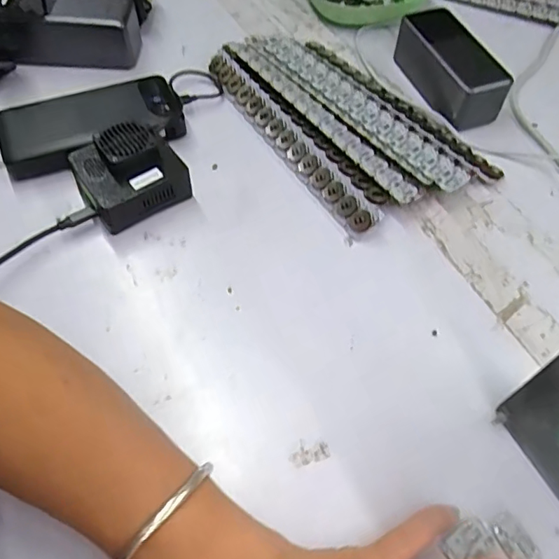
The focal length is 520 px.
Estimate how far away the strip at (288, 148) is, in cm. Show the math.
Endpoints: (215, 53), (372, 225)
Physical span ~ 21.4 cm
Span in the image = sqrt((372 - 215)**2 + (225 - 53)**2) = 233 px
Depth = focal length * physical span / span in the image = 520 * 21.4 / 233 = 47.8 cm
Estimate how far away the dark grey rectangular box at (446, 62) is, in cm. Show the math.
Endpoints: (402, 18), (496, 118)
Physical span ~ 13.8 cm
Span in the image = sqrt((496 - 402)**2 + (118 - 18)**2) = 137 px
Depth = focal length * physical span / span in the image = 520 * 13.8 / 137 = 52.4 cm
